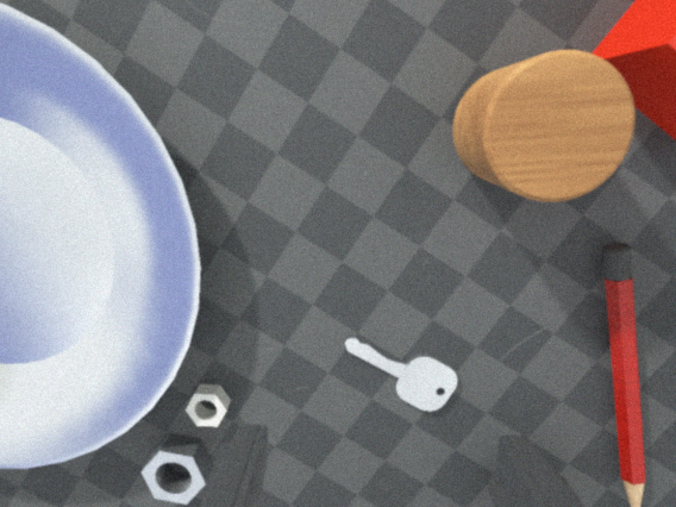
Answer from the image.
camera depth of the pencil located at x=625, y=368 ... 0.21m
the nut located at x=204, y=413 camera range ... 0.22m
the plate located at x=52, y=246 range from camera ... 0.21m
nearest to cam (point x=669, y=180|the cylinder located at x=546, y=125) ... the cylinder located at x=546, y=125
